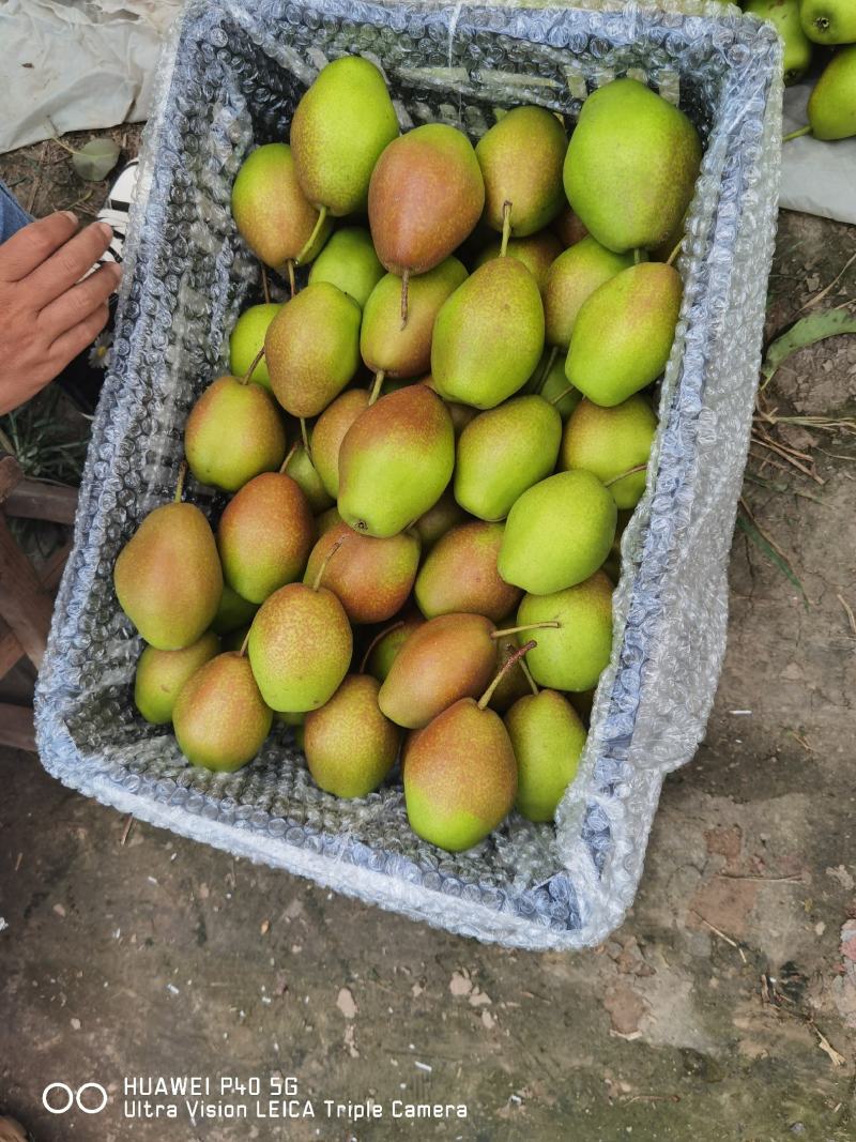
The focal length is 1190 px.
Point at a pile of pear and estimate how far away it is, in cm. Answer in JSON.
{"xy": [423, 450], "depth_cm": 67.3}
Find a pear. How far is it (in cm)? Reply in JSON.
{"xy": [460, 774], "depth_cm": 65.9}
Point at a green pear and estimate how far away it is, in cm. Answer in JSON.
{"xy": [630, 166], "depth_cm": 64.9}
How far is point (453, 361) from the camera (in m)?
0.665
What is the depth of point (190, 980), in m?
1.008
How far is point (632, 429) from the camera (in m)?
0.689
